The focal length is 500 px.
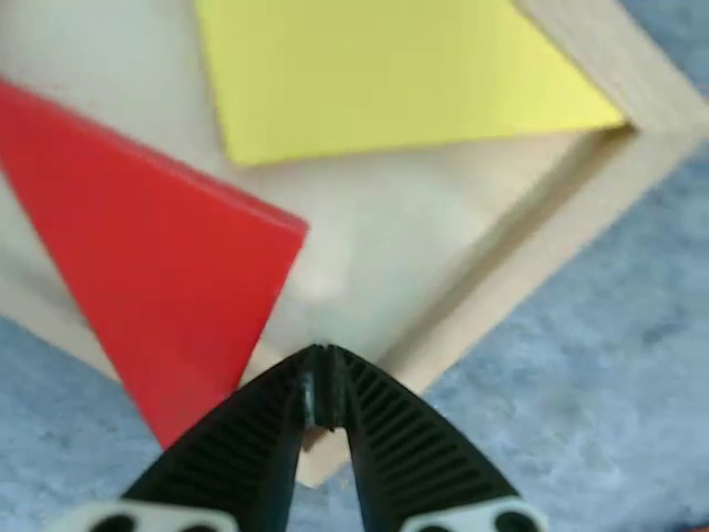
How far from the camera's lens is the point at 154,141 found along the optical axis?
103 mm

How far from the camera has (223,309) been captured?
11.8 cm

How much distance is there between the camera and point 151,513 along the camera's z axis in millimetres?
71

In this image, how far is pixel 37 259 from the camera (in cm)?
11.5

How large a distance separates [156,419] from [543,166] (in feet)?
0.377

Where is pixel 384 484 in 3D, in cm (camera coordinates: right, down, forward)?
(0.3, 3.7, 8.5)

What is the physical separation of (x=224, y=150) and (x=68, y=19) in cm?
3.6

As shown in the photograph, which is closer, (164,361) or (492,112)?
(492,112)

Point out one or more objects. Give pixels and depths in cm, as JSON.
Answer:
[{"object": "red triangle", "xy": [166, 277], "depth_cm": 11.4}, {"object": "yellow triangle", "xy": [377, 78], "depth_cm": 9.2}]

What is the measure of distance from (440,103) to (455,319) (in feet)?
0.161

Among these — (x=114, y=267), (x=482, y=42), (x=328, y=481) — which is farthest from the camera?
(x=328, y=481)

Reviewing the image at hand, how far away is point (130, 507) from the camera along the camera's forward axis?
72mm

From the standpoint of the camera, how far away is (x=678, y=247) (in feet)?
0.356

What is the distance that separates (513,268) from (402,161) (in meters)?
0.034

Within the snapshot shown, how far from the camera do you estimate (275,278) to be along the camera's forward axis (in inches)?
4.48

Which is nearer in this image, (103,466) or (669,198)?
(669,198)

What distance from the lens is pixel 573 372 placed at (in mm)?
124

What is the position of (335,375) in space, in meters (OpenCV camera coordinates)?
(-0.007, 0.025, 0.113)
